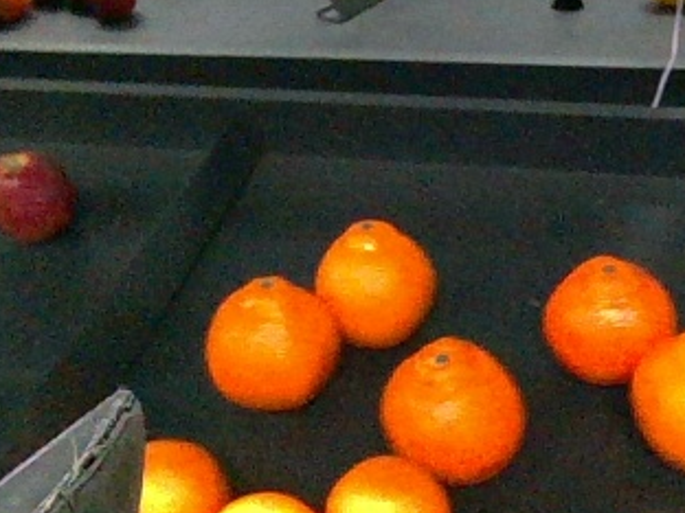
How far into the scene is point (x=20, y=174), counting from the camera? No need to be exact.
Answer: 861 mm
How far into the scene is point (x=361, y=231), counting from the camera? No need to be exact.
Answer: 703 mm
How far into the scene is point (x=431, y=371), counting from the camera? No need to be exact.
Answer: 562 mm
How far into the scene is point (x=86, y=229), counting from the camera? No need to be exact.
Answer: 900 mm
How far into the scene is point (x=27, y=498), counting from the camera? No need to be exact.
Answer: 82 mm
